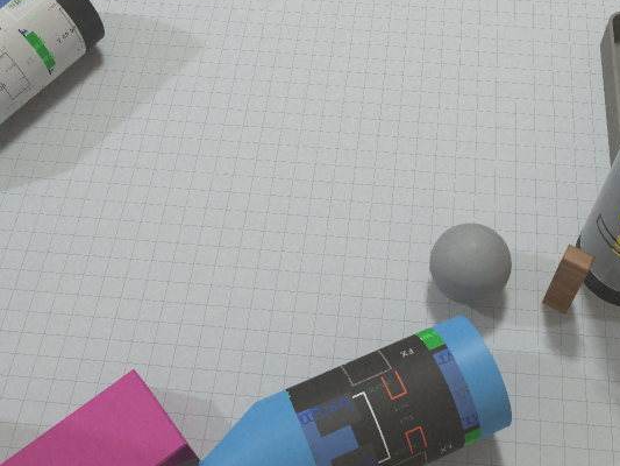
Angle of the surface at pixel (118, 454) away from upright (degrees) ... 90
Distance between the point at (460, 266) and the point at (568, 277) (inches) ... 2.0
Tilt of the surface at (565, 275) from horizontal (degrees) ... 90
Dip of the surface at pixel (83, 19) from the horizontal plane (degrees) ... 72
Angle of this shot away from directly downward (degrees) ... 28
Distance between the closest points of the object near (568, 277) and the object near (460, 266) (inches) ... 0.8
